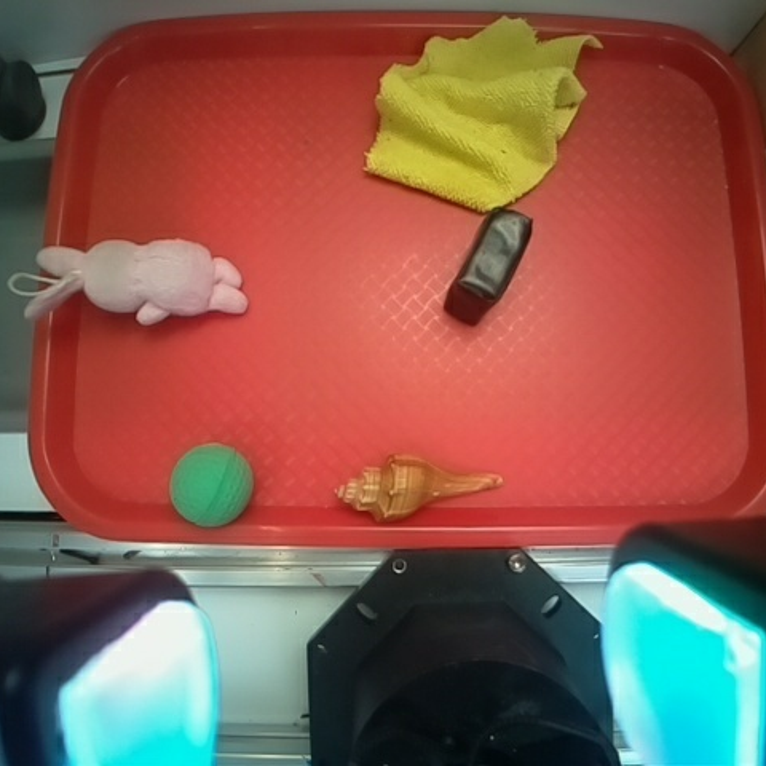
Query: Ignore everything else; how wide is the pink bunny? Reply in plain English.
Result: The pink bunny is approximately 3.9 cm in width.
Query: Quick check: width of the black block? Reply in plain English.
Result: Side to side, the width of the black block is about 2.4 cm.
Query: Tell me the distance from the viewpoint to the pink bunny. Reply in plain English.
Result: The depth of the pink bunny is 25.0 cm.
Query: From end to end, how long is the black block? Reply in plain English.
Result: The span of the black block along its longest direction is 6.2 cm.
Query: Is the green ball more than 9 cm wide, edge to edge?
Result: No.
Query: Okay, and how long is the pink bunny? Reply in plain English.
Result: Lengthwise, the pink bunny comes in at around 8.5 cm.
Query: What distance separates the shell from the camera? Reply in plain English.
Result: In camera coordinates, the shell has a depth of 25.5 cm.
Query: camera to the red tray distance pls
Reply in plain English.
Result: In camera coordinates, the red tray has a depth of 28.4 cm.
